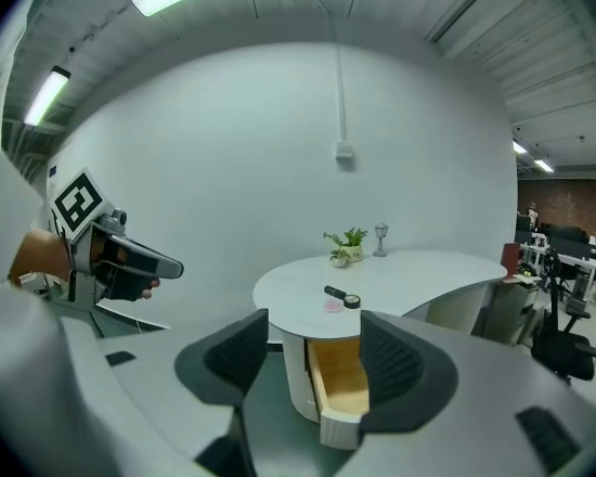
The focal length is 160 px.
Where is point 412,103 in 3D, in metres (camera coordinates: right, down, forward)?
(0.752, -0.908, 0.745)

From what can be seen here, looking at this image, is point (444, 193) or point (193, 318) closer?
point (444, 193)

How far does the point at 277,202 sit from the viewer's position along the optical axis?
2.970 ft

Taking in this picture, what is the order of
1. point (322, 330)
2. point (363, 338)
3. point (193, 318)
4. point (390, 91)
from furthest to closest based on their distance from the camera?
point (193, 318) → point (390, 91) → point (322, 330) → point (363, 338)

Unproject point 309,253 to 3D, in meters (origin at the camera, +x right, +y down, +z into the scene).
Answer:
(0.066, 0.086, 0.946)

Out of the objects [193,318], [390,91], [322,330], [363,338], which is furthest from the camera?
[193,318]

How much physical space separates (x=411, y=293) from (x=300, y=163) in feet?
2.67

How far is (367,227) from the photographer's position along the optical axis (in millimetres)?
907

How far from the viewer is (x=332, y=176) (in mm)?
867

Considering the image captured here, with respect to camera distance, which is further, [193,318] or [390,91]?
[193,318]

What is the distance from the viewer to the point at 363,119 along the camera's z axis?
795 mm

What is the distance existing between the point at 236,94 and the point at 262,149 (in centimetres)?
43.5

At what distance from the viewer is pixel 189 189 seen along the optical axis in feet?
2.99

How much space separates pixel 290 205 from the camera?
906 millimetres

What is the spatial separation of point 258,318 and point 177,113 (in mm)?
1422

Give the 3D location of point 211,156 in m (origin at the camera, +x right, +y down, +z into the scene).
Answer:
(-0.528, -0.489, 0.873)

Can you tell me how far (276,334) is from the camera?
1083 mm

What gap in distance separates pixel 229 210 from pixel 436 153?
1.39 meters

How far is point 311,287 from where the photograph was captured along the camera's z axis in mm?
554

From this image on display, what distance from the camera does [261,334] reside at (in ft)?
0.29

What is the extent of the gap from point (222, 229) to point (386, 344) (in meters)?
1.02

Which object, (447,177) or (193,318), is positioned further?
(193,318)

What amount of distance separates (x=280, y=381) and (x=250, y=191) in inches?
46.95
